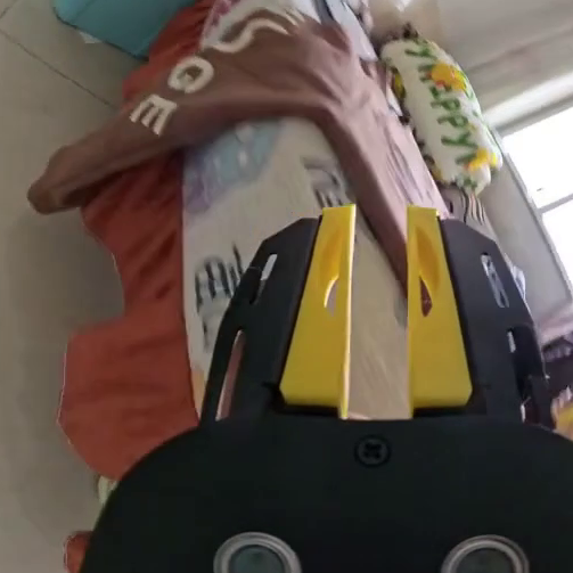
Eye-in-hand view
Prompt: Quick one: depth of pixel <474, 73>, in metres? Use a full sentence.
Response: Pixel <474, 73> is at a depth of 1.964 metres.

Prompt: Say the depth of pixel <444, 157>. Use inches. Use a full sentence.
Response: The distance from the camera to pixel <444, 157> is 64.4 inches.

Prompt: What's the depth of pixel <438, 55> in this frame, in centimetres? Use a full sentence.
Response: The camera is separated from pixel <438, 55> by 157.6 centimetres.

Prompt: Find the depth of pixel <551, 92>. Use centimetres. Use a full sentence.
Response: In camera coordinates, pixel <551, 92> has a depth of 167.9 centimetres.

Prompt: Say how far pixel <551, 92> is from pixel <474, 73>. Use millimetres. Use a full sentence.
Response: From pixel <551, 92> to pixel <474, 73> it is 735 millimetres.

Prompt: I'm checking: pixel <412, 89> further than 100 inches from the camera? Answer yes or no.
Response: no

